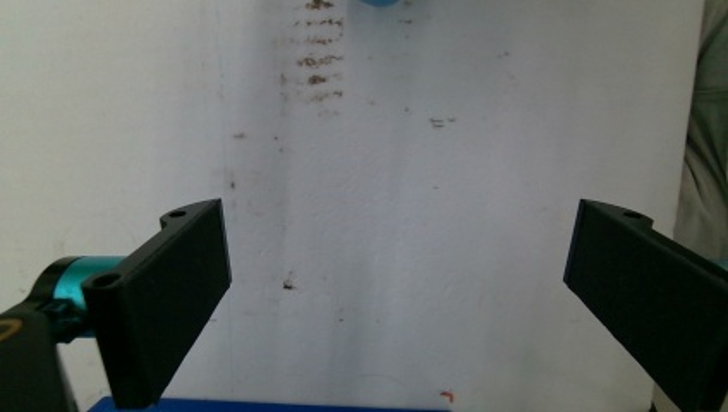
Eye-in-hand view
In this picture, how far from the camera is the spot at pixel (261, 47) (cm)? 23.2 centimetres.
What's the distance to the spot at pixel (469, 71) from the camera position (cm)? 23.5 centimetres.
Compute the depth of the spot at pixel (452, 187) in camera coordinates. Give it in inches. 9.6 inches.
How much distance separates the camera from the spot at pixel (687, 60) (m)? 0.235 metres.
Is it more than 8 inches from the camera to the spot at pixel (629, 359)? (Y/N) Y.
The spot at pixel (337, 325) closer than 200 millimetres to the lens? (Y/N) N.
